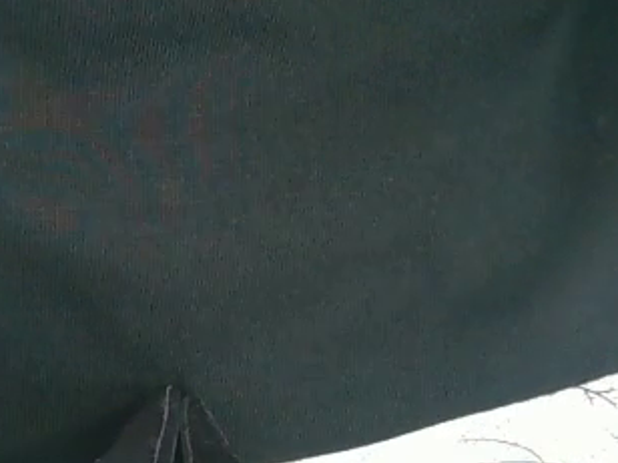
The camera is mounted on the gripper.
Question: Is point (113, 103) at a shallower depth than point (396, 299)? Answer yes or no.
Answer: Yes.

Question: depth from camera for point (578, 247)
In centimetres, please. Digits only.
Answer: 17.7

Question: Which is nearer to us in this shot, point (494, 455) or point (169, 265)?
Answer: point (169, 265)

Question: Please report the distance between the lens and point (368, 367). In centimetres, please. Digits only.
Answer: 16.2

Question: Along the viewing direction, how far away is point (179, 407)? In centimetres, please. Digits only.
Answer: 13.0

